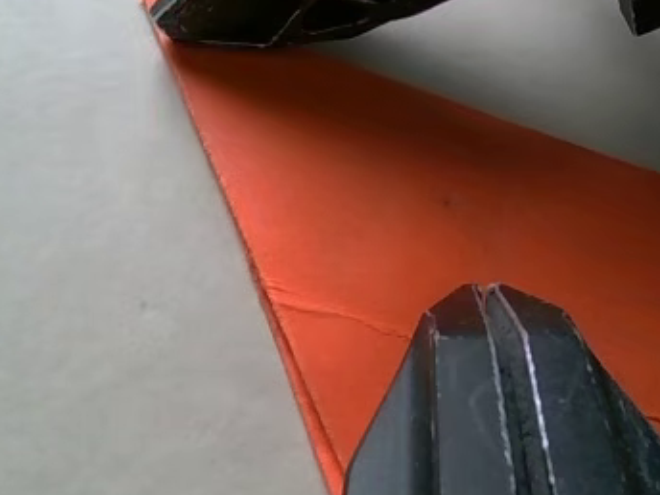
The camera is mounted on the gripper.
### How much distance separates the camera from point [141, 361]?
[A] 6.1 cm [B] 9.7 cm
[B] 9.7 cm

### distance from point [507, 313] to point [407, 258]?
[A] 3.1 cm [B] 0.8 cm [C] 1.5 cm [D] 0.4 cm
[A] 3.1 cm

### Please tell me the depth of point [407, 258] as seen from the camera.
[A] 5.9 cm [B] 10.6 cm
[B] 10.6 cm

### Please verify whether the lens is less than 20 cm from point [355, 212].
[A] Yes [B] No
[A] Yes

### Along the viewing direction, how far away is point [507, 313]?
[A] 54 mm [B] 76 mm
[B] 76 mm

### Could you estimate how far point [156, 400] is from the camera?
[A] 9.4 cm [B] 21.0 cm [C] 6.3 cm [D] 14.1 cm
[A] 9.4 cm

